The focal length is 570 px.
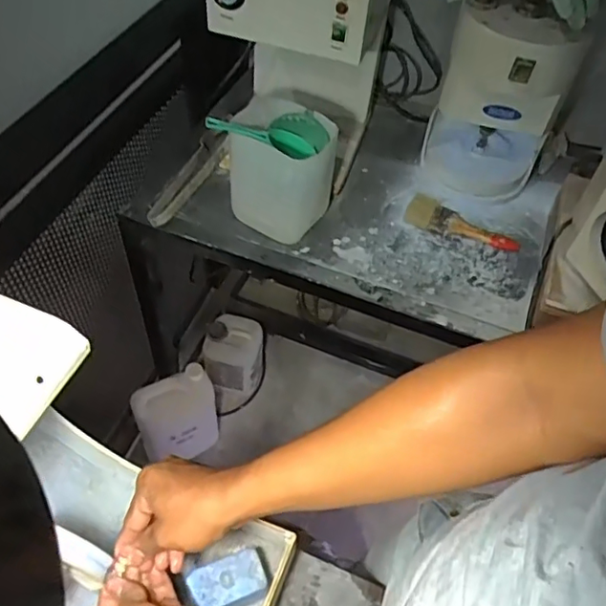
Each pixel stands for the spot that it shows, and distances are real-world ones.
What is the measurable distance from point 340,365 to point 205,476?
115.8 centimetres

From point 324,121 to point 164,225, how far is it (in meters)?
0.306

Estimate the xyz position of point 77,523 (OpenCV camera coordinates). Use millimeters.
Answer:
(-252, 246, 640)

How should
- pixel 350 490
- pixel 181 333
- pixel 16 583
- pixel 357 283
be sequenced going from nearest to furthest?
pixel 16 583, pixel 350 490, pixel 357 283, pixel 181 333

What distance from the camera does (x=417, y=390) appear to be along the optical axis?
1.339ft

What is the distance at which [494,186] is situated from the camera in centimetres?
103.9

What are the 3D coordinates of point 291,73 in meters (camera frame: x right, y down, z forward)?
(-0.022, -0.421, 1.049)

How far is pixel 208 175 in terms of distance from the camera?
39.13 inches

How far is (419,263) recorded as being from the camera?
3.102 feet

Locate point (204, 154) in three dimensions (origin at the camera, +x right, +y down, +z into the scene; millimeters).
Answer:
(-181, -272, 1049)

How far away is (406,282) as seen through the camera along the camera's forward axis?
926mm

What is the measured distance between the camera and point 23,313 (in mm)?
426

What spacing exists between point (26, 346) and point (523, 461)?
1.177 ft

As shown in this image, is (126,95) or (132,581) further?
(126,95)

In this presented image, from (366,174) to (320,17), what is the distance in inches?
13.88

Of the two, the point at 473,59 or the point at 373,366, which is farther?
the point at 373,366

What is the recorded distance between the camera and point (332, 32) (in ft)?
2.636

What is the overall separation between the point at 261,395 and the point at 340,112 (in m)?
0.747

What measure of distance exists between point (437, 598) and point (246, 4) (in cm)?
77.4

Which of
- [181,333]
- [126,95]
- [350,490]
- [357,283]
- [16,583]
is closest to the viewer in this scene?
[16,583]

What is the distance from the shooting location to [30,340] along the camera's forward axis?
0.416m

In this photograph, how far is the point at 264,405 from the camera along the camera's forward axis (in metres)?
1.515

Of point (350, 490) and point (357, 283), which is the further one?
point (357, 283)
